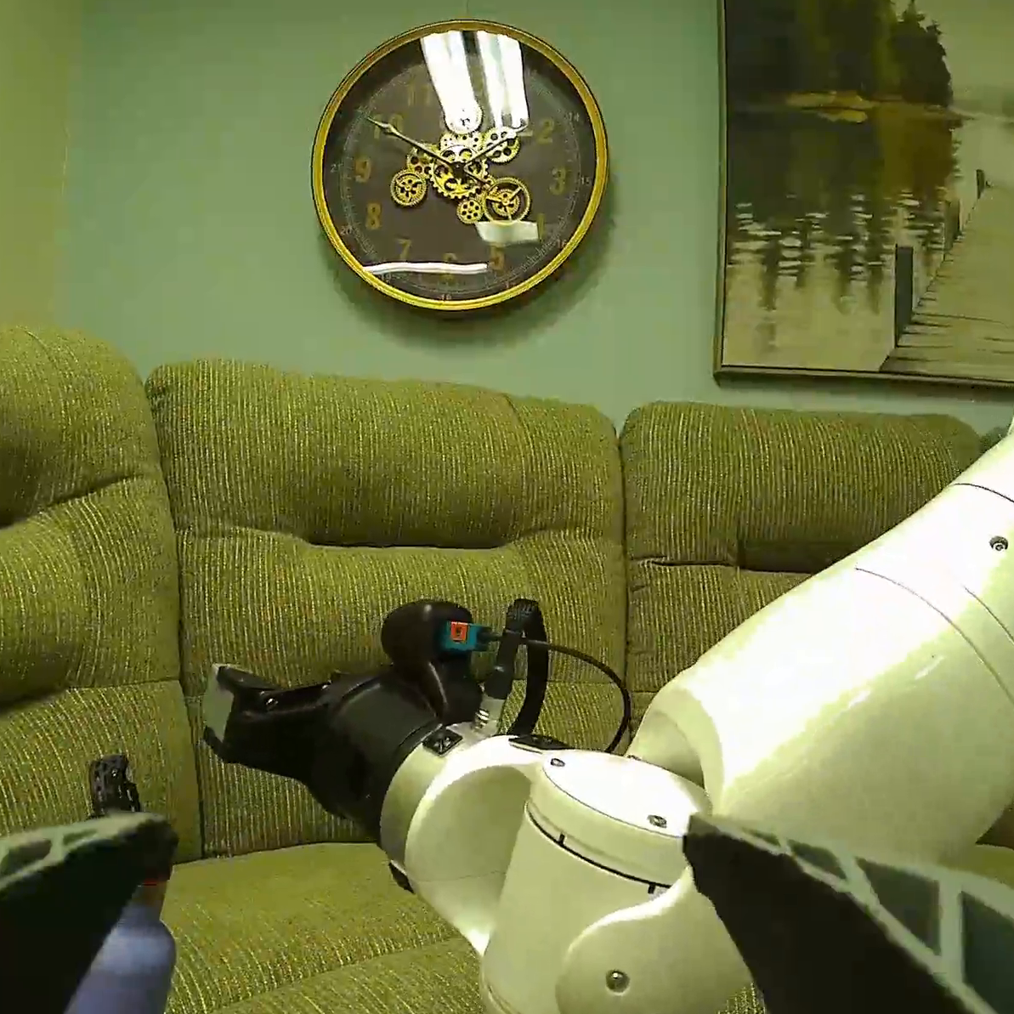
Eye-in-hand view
> For my lab report, what is the width of the round clock?
Options: 0.59 m | 1.27 m
0.59 m
> I'd like the distance from the camera to the round clock.
Options: 3.33 m | 1.62 m
1.62 m
